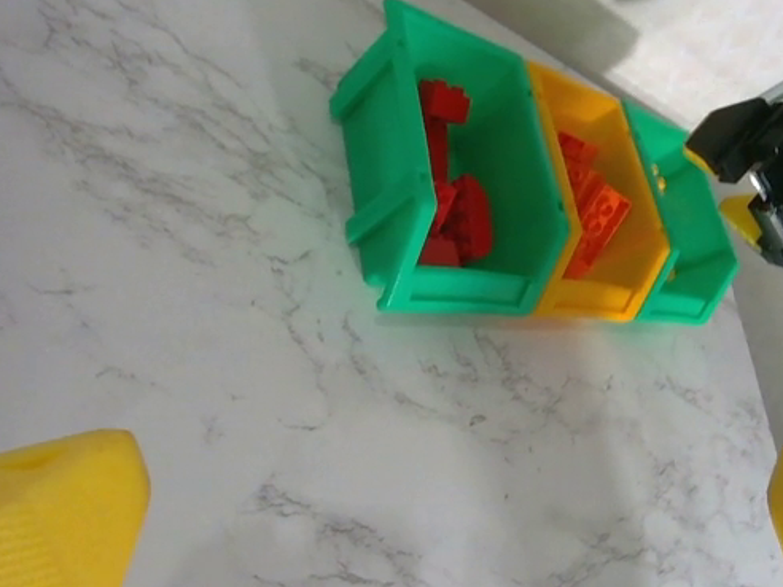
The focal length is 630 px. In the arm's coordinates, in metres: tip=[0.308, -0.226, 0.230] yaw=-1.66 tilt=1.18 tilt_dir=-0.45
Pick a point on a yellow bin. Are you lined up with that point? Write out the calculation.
Yellow bin: at (581, 299)
Going straight down, the gripper lands at: (91, 561)
Gap right in the image ≈ 0.261 m
Gap up in the image ≈ 0.188 m
Image right, in the arm's axes = (cos(yaw), sin(yaw)) = (cos(-1.66), sin(-1.66)) = (-0.089, -0.996)
Image up, in the arm's axes = (-sin(yaw), cos(yaw)) = (0.996, -0.089)
Move = gap right · image right + gap up · image up = 0.261 · (-0.089, -0.996) + 0.188 · (0.996, -0.089) = (0.164, -0.277) m
Goal = tip + move = (0.308, -0.226) + (0.164, -0.277) = (0.472, -0.503) m
Length of the move = √(0.164² + (-0.277)²) = 0.322 m
Lined up (within 0.02 m)? 0.322 ≥ 0.02, so no
